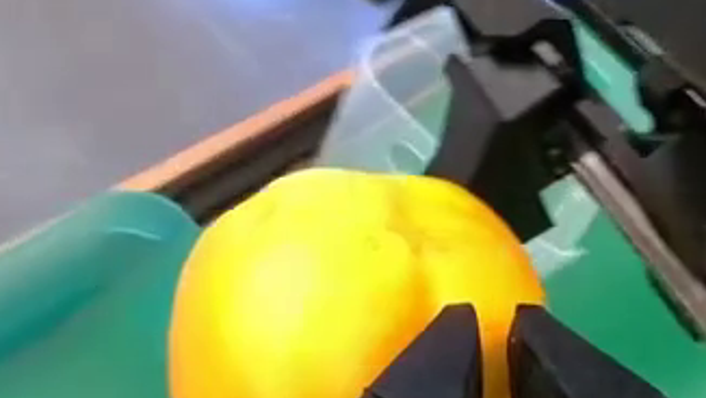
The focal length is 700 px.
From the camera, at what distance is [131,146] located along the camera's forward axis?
136.7cm

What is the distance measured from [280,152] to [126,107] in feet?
3.799

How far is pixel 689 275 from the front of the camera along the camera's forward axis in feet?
0.452

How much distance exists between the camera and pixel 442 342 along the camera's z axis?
0.273 feet

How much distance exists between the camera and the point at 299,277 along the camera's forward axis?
0.109m

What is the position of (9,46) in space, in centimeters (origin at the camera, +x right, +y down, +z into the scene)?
(-63.2, -28.3, 137.8)

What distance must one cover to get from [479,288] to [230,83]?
4.987ft

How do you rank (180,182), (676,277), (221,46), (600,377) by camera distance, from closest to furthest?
(600,377) < (676,277) < (180,182) < (221,46)

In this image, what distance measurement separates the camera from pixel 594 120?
14.7 centimetres

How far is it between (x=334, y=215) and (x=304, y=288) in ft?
0.048

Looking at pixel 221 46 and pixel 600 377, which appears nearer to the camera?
pixel 600 377

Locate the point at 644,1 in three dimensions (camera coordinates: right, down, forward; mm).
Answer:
(56, -38, 130)

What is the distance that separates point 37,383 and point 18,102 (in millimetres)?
1203

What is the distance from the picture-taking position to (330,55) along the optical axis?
1.775m

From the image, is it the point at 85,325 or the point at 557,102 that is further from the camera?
the point at 85,325

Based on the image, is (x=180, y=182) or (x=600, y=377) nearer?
(x=600, y=377)

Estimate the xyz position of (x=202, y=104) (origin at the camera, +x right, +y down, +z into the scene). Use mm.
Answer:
(-308, -195, 1505)

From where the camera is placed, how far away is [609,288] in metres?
0.392

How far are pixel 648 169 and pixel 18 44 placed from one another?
1448mm

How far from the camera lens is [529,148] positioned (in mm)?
148

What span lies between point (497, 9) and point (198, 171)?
0.186 metres

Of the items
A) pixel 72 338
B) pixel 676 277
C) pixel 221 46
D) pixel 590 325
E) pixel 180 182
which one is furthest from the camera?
pixel 221 46

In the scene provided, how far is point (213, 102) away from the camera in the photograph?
152.5cm
